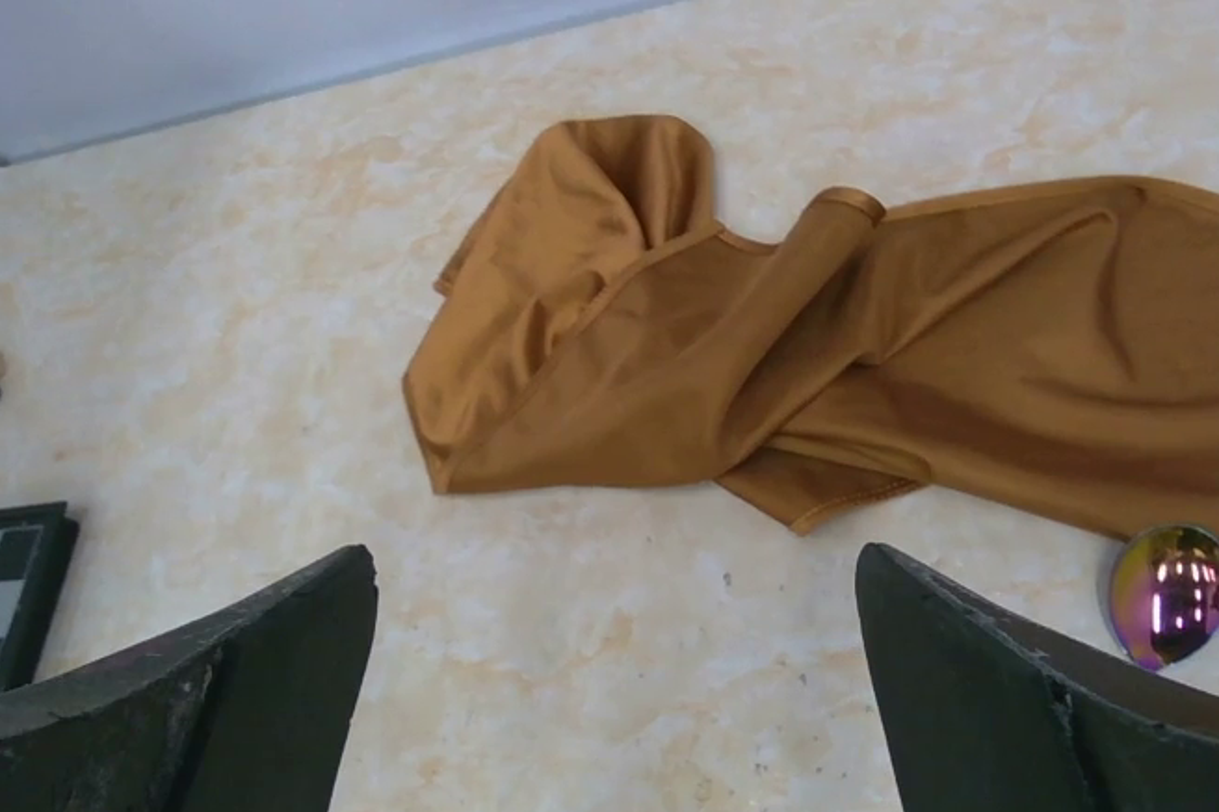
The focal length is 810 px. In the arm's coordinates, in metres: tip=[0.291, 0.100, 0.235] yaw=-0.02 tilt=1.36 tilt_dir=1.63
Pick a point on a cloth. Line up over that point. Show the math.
Cloth: pixel (1108, 352)
Going straight down, the gripper lands at: (797, 731)
Gap right in the image ≈ 0.153 m
Gap up in the image ≈ 0.154 m
Image right, in the arm's axes = (cos(yaw), sin(yaw)) = (cos(-0.02), sin(-0.02)) = (1.000, -0.020)
Image up, in the arm's axes = (-sin(yaw), cos(yaw)) = (0.020, 1.000)
Move = gap right × image right + gap up × image up = 0.153 × (1.000, -0.020) + 0.154 × (0.020, 1.000) = (0.156, 0.151) m
New position = tip + move = (0.291, 0.100) + (0.156, 0.151) = (0.447, 0.251) m
Distance to move = √(0.156² + 0.151²) = 0.217 m
Lined up to begin with (within 0.02 m)? 0.217 ≥ 0.02, so no
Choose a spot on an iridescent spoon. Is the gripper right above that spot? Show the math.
Iridescent spoon: pixel (1169, 586)
Going straight down, the gripper lands at: (797, 731)
Gap right in the image ≈ 0.145 m
Gap up in the image ≈ 0.042 m
Image right, in the arm's axes = (cos(yaw), sin(yaw)) = (cos(-0.02), sin(-0.02)) = (1.000, -0.020)
Image up, in the arm's axes = (-sin(yaw), cos(yaw)) = (0.020, 1.000)
Move = gap right × image right + gap up × image up = 0.145 × (1.000, -0.020) + 0.042 × (0.020, 1.000) = (0.146, 0.039) m
New position = tip + move = (0.291, 0.100) + (0.146, 0.039) = (0.437, 0.139) m
Distance to move = √(0.146² + 0.039²) = 0.151 m
Lined up (within 0.02 m)? 0.151 ≥ 0.02, so no
